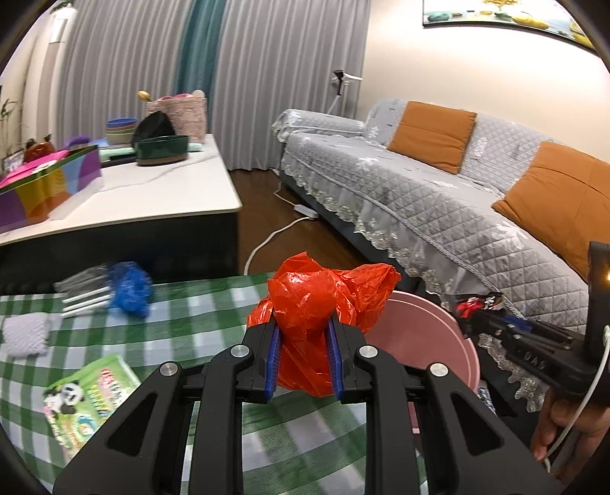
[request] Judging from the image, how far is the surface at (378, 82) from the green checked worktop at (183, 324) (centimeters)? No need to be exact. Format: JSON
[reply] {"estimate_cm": 228}
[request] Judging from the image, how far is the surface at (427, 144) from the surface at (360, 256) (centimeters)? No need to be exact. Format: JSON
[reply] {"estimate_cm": 76}
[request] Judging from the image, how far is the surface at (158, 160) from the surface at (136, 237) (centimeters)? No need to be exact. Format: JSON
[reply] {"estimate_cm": 30}
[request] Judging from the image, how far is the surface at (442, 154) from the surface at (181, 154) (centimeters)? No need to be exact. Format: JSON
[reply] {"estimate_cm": 119}
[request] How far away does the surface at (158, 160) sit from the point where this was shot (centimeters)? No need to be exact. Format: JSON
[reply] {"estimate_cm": 42}
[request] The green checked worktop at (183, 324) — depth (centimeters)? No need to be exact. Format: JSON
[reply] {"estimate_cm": 23}
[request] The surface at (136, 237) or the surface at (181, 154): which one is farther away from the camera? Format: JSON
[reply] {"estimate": "surface at (181, 154)"}
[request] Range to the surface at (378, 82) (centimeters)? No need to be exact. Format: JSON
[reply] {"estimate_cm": 166}
